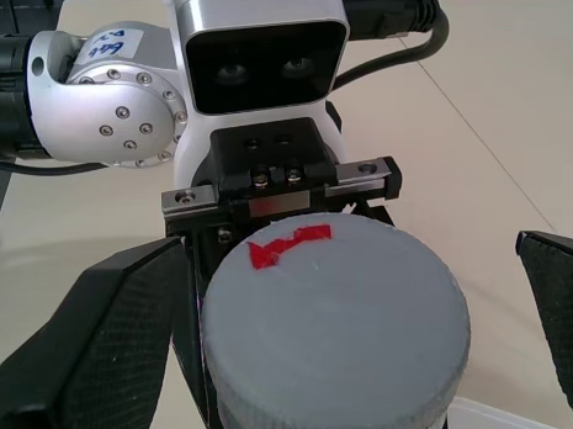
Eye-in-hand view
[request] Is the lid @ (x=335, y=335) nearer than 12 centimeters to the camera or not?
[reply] Yes.
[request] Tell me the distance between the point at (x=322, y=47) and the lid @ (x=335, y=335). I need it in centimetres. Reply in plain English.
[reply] distance from the point at (x=322, y=47) to the lid @ (x=335, y=335) is roughly 7.8 centimeters
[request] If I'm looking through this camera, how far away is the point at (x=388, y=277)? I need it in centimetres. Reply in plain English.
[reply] The point at (x=388, y=277) lies at roughly 8.9 centimeters from the camera.
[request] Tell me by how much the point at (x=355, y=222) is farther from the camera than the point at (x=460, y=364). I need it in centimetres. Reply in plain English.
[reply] Behind the point at (x=460, y=364), at a greater camera distance, sits the point at (x=355, y=222), by 2.2 centimeters.
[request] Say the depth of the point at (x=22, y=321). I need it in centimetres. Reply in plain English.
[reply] The estimated depth of the point at (x=22, y=321) from the camera is 28.5 centimeters.
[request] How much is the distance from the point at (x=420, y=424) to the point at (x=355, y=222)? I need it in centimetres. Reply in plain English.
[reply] In the real scene, the point at (x=420, y=424) and the point at (x=355, y=222) are separated by 4.1 centimeters, point to point.
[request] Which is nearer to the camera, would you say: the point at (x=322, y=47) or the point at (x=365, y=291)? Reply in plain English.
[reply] Measured from the camera, the closer of the point at (x=322, y=47) and the point at (x=365, y=291) is the point at (x=365, y=291).
